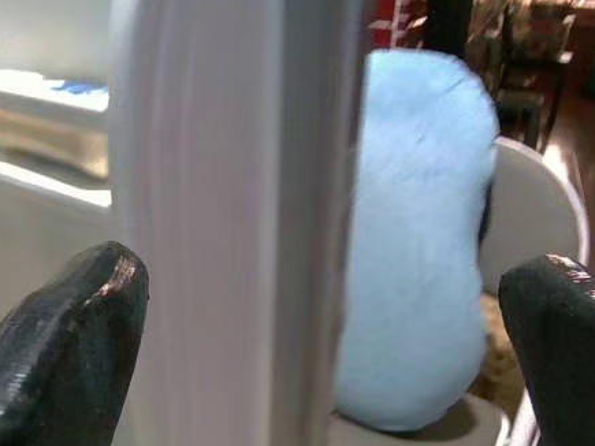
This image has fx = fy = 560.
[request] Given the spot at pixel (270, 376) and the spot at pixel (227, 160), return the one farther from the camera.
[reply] spot at pixel (270, 376)
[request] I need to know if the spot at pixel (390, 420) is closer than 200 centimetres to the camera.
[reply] Yes.
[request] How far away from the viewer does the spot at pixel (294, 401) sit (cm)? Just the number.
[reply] 31.8
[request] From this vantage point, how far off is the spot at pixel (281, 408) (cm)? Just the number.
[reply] 31.9
